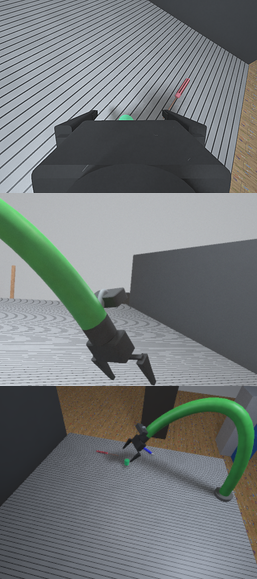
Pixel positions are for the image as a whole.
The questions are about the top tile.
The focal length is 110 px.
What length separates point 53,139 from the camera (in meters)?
0.189

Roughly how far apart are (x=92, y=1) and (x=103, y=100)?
373 millimetres

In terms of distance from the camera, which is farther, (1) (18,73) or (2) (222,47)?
(2) (222,47)

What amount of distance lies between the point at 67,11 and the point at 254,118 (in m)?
2.117

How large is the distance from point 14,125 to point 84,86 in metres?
0.130

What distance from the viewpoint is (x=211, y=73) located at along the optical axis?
34.9 cm

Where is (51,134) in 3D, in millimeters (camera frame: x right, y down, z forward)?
(-133, 65, 192)

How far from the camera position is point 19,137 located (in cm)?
18.1

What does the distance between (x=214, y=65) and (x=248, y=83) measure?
1.997 metres

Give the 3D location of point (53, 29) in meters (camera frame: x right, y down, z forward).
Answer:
(-0.198, -0.177, 0.293)

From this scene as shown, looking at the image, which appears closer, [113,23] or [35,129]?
[35,129]

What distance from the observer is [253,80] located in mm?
1716

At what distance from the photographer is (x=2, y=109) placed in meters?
0.193

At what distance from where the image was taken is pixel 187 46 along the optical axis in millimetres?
384

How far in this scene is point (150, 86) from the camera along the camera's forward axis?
0.913 feet

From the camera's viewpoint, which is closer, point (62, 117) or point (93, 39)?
point (62, 117)

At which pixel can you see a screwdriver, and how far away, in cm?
[181, 91], 27.6 cm

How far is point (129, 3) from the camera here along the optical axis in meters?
0.428
